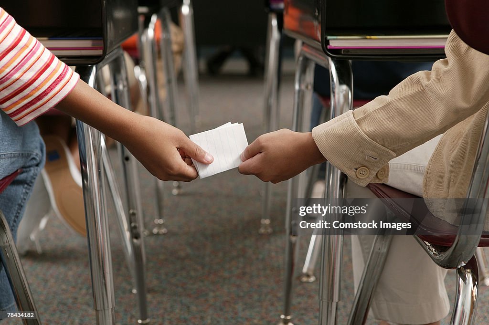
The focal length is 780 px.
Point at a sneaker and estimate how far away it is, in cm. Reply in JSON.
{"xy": [64, 185], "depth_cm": 181.1}
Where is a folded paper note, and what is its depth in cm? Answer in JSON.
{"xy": [221, 148], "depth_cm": 117.6}
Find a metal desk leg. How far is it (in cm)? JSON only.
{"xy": [292, 183], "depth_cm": 161.8}
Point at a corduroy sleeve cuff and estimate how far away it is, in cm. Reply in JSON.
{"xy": [352, 150], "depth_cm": 108.7}
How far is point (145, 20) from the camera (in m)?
2.012
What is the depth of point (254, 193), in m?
2.354
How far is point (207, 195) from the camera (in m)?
2.337
